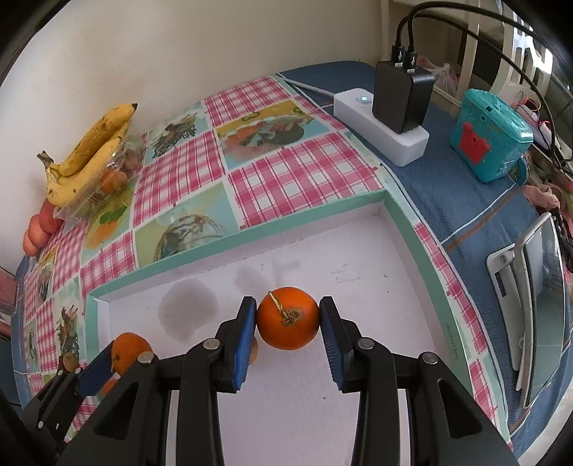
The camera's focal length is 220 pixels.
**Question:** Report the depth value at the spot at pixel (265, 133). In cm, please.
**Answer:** 22.8 centimetres

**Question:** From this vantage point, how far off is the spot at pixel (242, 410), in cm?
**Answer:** 12.2 centimetres

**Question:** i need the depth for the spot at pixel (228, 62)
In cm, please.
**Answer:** 28.0 centimetres

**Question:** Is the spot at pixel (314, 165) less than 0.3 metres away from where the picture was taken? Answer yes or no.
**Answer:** yes

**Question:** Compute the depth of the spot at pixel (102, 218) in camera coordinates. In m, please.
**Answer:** 0.235 metres

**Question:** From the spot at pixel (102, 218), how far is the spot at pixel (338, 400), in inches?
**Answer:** 13.9 inches

